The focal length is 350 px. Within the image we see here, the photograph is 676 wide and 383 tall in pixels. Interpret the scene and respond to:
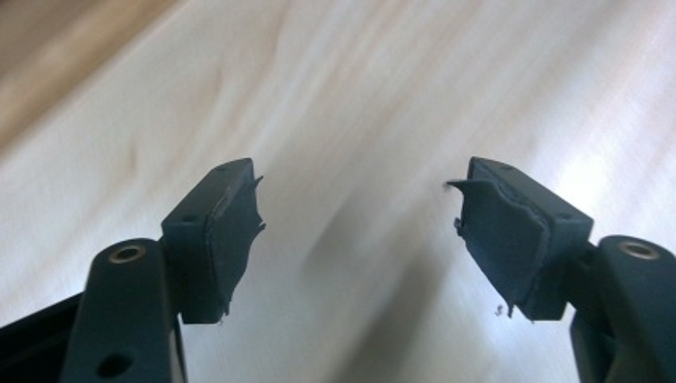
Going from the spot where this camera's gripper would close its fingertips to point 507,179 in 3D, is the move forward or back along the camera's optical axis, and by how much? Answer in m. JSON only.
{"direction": "back", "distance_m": 0.020}

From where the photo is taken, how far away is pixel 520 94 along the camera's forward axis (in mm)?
145

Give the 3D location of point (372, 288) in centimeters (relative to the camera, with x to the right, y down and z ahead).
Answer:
(1.2, 3.4, 12.2)

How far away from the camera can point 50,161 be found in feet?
0.491

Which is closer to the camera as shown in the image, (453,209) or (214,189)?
(214,189)

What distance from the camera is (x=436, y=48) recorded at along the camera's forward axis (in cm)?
15.7

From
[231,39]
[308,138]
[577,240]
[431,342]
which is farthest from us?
[231,39]

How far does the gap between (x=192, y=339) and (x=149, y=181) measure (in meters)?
0.066

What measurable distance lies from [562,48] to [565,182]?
0.214 ft

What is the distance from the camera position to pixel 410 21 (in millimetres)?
163

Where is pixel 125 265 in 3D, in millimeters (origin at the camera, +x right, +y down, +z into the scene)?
(-42, 15, 68)

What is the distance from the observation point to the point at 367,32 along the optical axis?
0.534 feet

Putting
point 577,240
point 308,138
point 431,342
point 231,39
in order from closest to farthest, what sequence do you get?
1. point 577,240
2. point 431,342
3. point 308,138
4. point 231,39

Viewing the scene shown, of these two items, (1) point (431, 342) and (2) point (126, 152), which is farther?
(2) point (126, 152)

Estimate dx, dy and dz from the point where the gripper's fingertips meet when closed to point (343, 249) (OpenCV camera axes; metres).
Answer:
(-0.003, 0.026, 0.020)

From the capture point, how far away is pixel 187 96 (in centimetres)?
15.6

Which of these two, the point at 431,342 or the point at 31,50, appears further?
the point at 31,50

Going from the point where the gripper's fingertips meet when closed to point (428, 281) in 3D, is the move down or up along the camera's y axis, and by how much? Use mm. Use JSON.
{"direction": "down", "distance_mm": 36}

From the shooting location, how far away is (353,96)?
0.151 metres

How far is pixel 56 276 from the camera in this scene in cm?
13.2

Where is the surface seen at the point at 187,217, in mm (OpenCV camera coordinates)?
(-33, 6, 75)

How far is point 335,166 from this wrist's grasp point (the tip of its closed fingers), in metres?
0.033

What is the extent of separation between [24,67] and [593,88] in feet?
0.863

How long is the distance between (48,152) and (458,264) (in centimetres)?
17.8

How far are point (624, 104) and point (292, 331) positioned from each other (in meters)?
0.158

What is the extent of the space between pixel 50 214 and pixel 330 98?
126 millimetres

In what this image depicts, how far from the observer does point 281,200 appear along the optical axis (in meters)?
0.136
